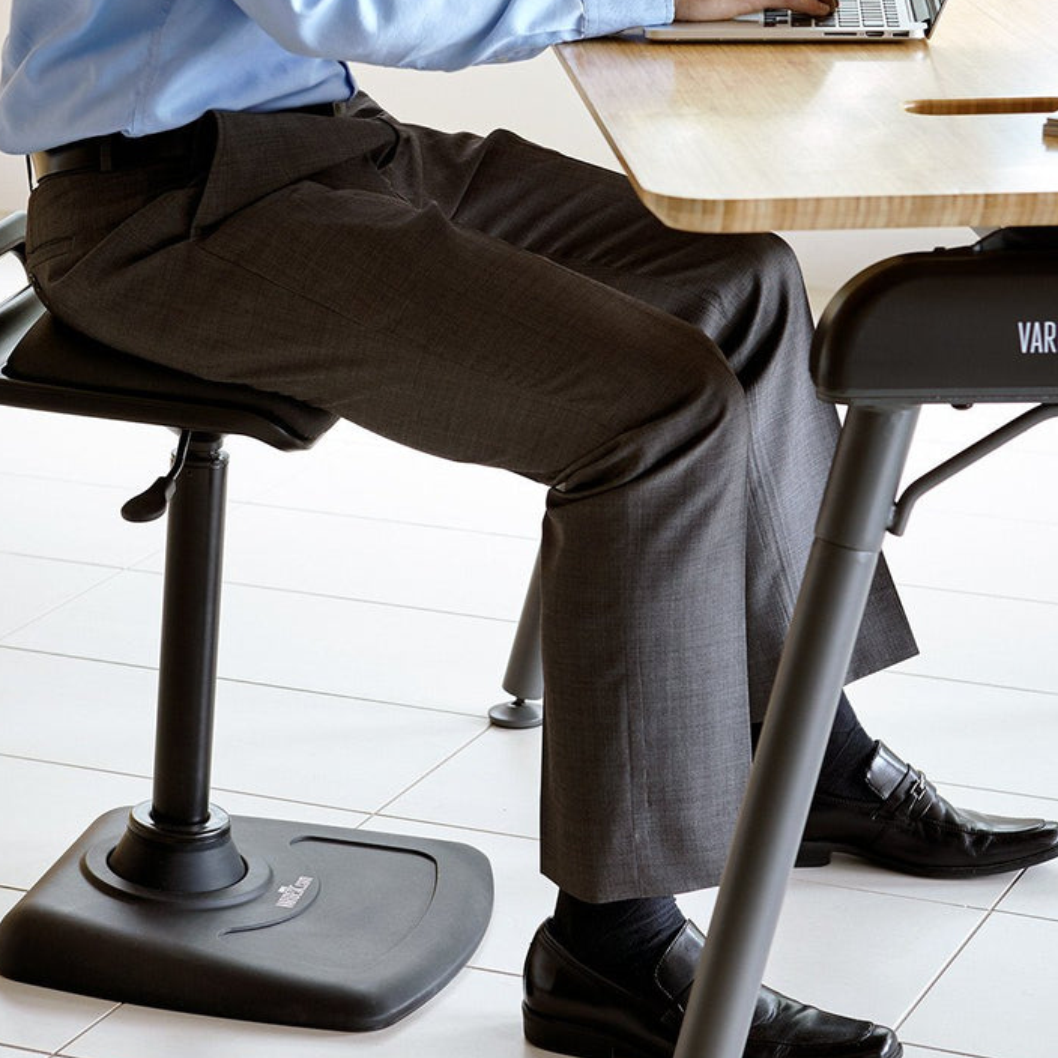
Operator: dist the gray trousers @ <528, 391> to the spot at <459, 286>, in centimeters?
Robot: 10
Operator: Work out how far the spot at <420, 668> is from the camera's viewpoint. (in centimeters)
Robot: 332
Operator: Depth estimate for the gray trousers, please. (in centimeters)
Robot: 240
Operator: I'd like the distance from the camera to the height adjustment lever. (in centimeters)
Robot: 253
Operator: I want the one farther from the camera, the dress sock @ <618, 934> or the spot at <405, 695>.
Robot: spot at <405, 695>
Operator: Which sits closer to the camera, the spot at <1007, 702> or the spot at <459, 286>, in this frame?
Robot: spot at <459, 286>
Operator: 490 cm — is the black leather shoe @ <660, 1015> closer than that to the camera? Write 1 for yes and 0 for no.
Robot: 1
